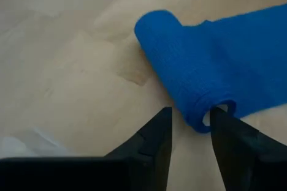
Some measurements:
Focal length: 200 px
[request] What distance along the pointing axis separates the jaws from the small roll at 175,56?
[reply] About 0.032 m, forward only.
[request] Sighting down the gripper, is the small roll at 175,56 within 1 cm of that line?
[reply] no
